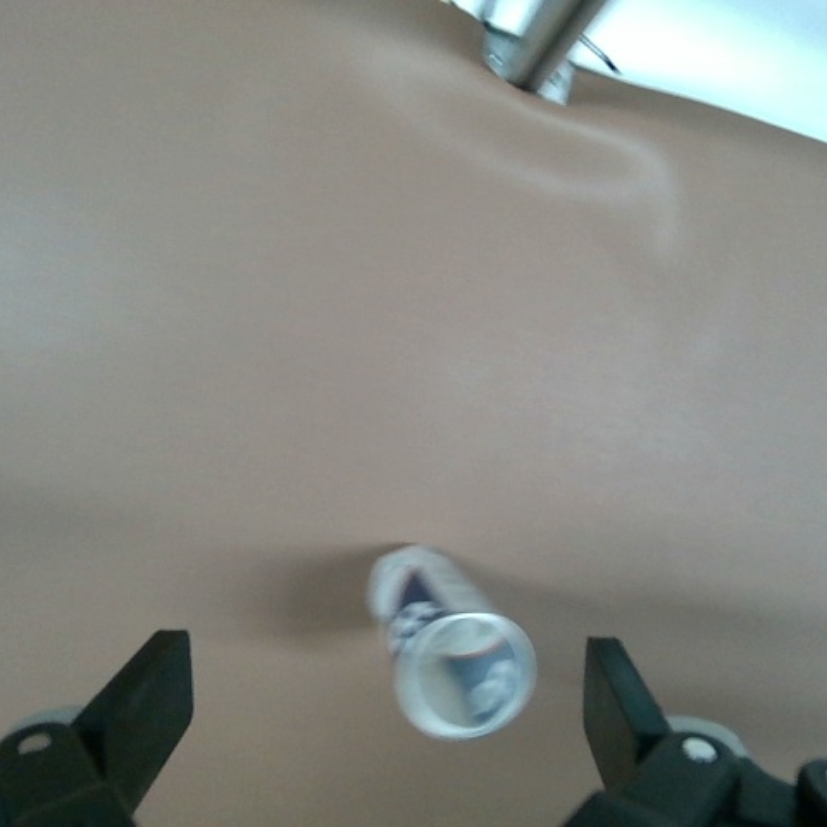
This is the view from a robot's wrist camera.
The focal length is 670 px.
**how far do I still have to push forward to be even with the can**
Around 25.1 centimetres.

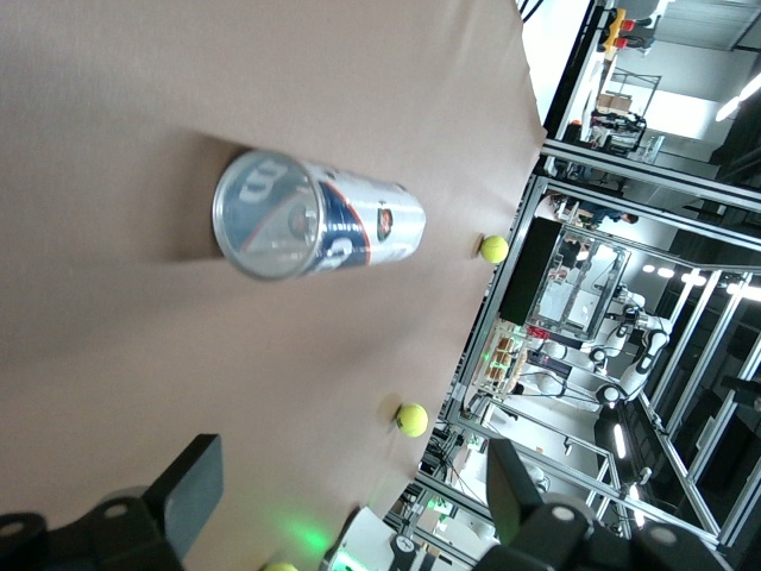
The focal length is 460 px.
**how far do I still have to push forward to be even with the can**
Around 10.8 centimetres.

